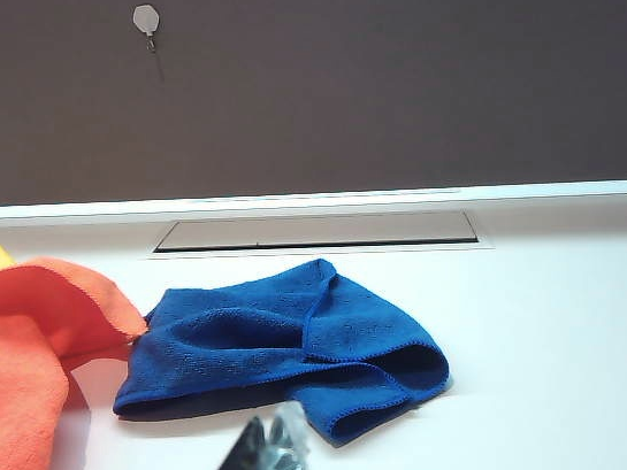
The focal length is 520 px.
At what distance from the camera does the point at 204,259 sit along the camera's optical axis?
0.587 meters

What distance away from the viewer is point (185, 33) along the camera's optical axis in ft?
2.046

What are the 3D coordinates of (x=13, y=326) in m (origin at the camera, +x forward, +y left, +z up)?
(0.376, 0.213, -0.065)

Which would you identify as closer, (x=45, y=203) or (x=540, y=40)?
(x=540, y=40)

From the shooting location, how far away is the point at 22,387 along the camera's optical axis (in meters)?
0.326

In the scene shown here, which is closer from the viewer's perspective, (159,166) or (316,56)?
(316,56)

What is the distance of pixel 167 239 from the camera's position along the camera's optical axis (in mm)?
643

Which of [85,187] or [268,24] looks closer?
[268,24]

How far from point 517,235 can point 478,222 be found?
52 mm

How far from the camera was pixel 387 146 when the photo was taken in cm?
66.6

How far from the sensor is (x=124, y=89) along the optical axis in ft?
2.152

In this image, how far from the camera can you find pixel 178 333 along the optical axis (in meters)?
0.367

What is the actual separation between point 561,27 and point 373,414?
0.499 m

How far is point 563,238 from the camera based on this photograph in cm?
56.9

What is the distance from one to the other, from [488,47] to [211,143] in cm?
35.9

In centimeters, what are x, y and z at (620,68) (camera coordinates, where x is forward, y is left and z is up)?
(60.9, -36.0, 19.6)

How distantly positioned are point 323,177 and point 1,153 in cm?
43.1
